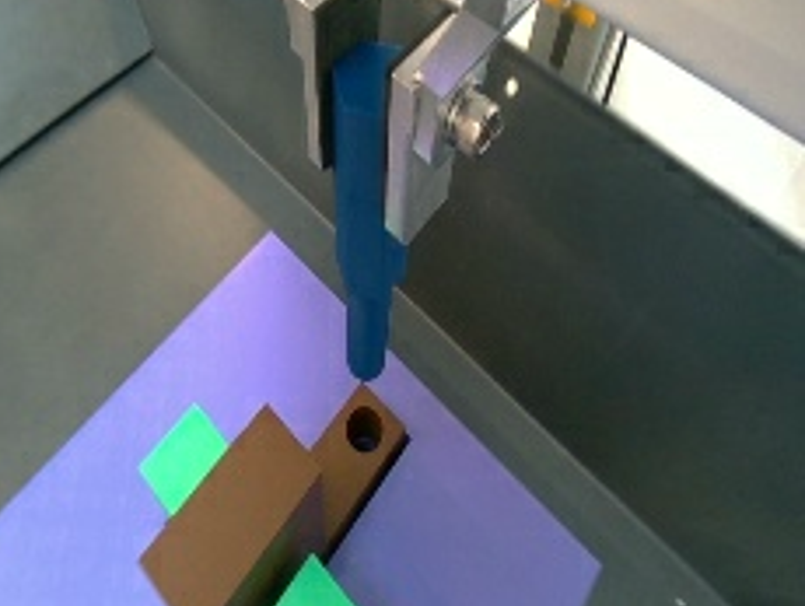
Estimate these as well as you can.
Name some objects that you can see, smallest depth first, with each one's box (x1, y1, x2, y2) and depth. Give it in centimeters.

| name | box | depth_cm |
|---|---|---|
| green block | [140, 406, 228, 515] | 22.6 |
| brown block | [312, 385, 410, 557] | 29.8 |

